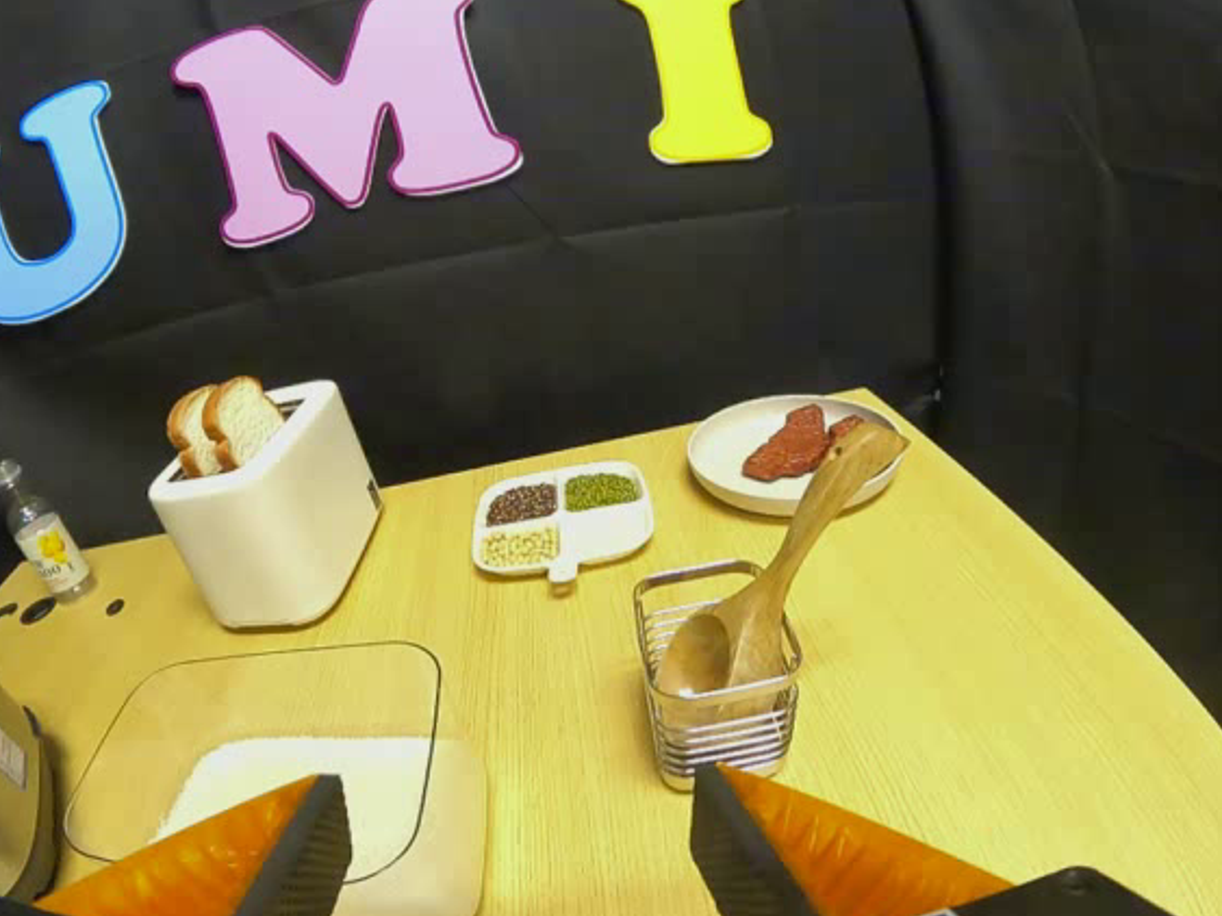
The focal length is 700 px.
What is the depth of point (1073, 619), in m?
0.36
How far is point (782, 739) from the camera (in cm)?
32.4
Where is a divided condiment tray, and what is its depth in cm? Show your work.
Location: (561, 517)
Edges: (471, 542), (652, 509)
Size in pixels = √((652 − 471)² + (542 − 509)²) = 184 px
Physical size ≈ 16.6 cm
Depth = focal length × physical size ÷ size in pixels = 700 × 16.6 ÷ 184 = 63.2 cm
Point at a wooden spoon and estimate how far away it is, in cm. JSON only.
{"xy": [775, 571], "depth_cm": 32.4}
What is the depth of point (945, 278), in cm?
86.9
